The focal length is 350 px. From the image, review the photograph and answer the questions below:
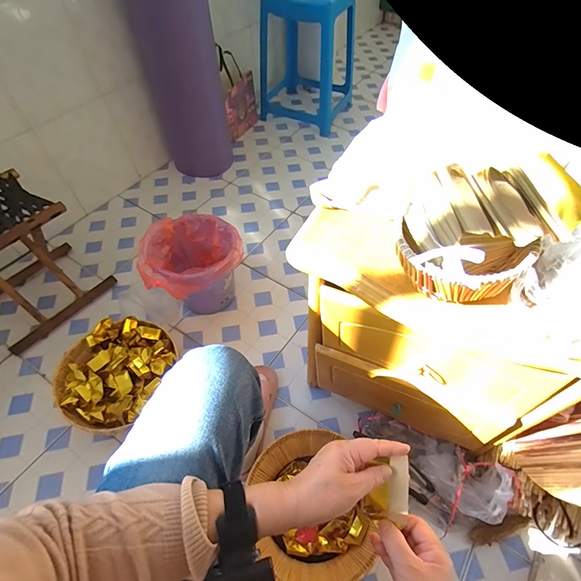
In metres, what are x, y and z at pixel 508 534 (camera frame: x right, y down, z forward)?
(0.466, 0.523, 0.689)

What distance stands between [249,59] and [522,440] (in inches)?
71.79

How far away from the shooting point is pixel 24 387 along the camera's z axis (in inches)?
37.52

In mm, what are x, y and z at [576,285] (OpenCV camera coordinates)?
(339, -5, 398)

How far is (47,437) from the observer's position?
34.06 inches

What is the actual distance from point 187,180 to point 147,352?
2.805 ft

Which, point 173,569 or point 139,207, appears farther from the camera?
point 139,207

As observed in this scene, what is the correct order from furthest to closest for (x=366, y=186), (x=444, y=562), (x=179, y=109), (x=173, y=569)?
(x=179, y=109) > (x=366, y=186) > (x=444, y=562) > (x=173, y=569)

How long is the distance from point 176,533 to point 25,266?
1.20 metres

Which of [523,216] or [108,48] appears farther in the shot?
[108,48]

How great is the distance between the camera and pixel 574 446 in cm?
56.2

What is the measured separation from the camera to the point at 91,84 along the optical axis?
4.158ft

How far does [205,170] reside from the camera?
1.65 meters

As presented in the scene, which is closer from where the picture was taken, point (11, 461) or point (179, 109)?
point (11, 461)

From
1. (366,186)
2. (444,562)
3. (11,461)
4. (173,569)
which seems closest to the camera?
(173,569)

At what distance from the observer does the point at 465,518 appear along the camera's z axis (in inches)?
27.07

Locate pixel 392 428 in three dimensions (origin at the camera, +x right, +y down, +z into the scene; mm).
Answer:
(241, 326, 789)

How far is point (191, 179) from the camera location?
1.48 meters

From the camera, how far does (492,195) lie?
0.39 m

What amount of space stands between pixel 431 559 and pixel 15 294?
3.985 ft

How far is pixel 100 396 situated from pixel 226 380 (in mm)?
587

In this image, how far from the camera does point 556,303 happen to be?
410 millimetres

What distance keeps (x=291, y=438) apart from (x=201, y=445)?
1.354 ft
